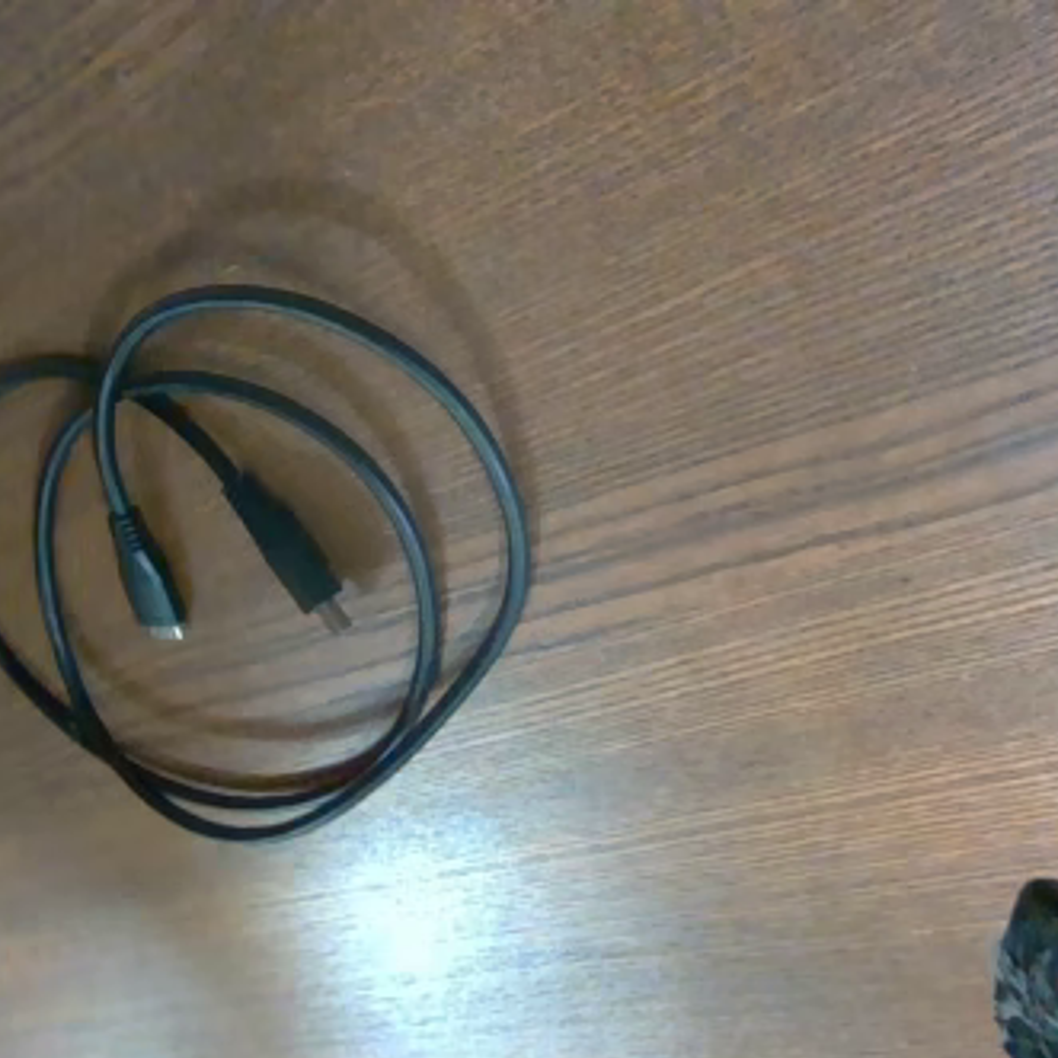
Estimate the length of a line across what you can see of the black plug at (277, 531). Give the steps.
Real span ~ 5.4 cm
Edges: (239, 473), (342, 627)
Span in the image = sqrt((342 - 239)**2 + (627 - 473)**2) = 185 px
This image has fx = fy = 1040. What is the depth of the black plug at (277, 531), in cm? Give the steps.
Depth = focal length * real span / span in the image = 1040 * 5.4 / 185 = 30.4 cm
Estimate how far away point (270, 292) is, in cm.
26.2
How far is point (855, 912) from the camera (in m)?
0.29
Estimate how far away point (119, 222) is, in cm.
27.1
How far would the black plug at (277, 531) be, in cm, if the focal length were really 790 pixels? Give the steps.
Depth = focal length * real span / span in the image = 790 * 5.4 / 185 = 23.1 cm
